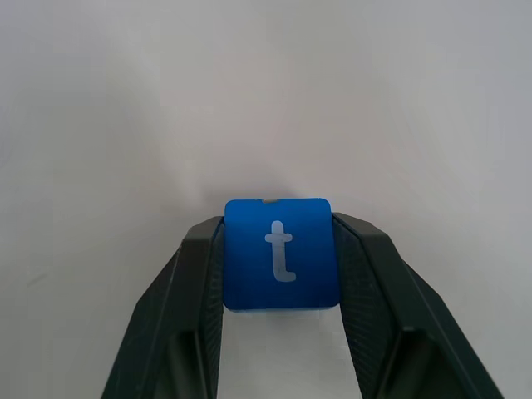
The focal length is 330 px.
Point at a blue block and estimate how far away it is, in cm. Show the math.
Pixel: (279, 265)
Opposite edges: (278, 200), (282, 308)
Size in the image = sqrt((282 - 278)^2 + (308 - 200)^2) = 108 px
True size: about 3.0 cm
Distance = focal length * true size / size in the image = 330 * 3.0 / 108 = 9.2 cm
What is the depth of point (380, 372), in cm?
6.3
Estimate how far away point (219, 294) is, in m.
0.077
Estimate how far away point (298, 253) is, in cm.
9.2
